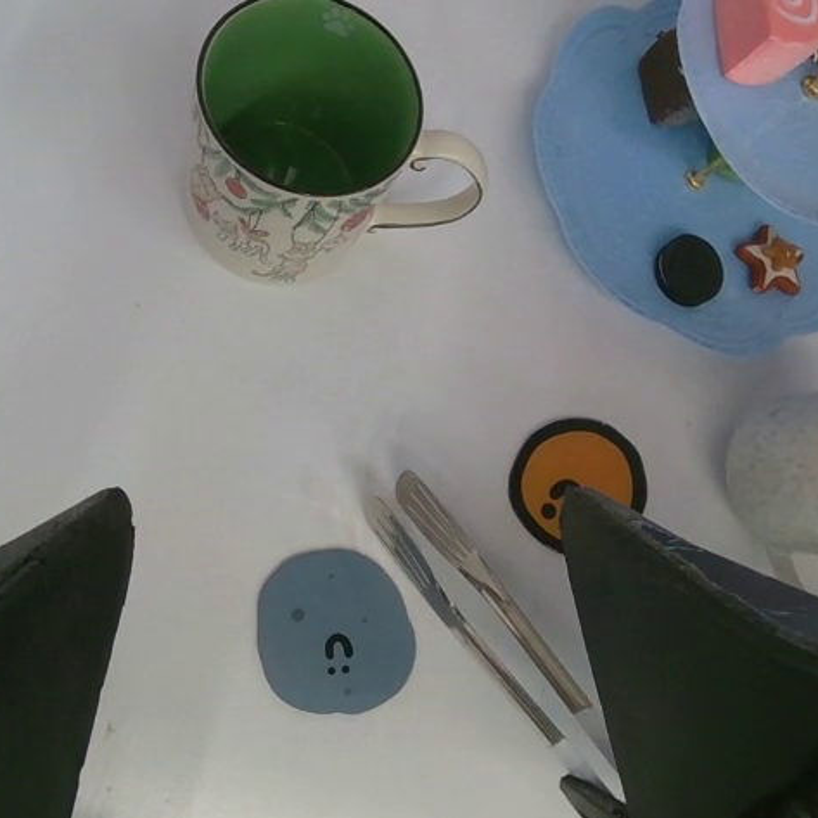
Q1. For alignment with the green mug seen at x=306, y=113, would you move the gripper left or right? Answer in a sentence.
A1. Relative to the end effector, the green mug seen at x=306, y=113 falls on the left.

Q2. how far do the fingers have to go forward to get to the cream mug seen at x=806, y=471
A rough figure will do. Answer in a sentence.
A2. Moving straight along its axis, the tool tip reaches the level of the cream mug seen at x=806, y=471 after 150 mm.

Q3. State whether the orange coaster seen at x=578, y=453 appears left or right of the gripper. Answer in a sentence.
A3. In the photo, the orange coaster is found to the right of the gripper.

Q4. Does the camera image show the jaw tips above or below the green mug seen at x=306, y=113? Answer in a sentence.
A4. The jaw tips appear below the green mug seen at x=306, y=113 in the camera image.

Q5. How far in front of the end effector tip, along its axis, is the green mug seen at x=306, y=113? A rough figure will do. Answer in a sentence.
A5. Moving straight along its axis, the tool tip reaches the level of the green mug seen at x=306, y=113 after 306 mm.

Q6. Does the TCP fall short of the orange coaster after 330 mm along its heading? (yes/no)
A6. no

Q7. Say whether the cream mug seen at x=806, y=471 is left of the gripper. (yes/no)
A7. no

